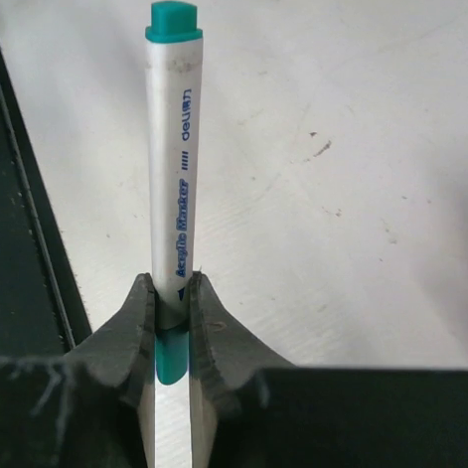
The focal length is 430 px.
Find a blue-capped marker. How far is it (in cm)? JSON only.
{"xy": [173, 33], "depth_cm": 8.6}
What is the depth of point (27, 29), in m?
0.495
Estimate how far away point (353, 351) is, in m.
0.289
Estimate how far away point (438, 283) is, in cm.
28.7
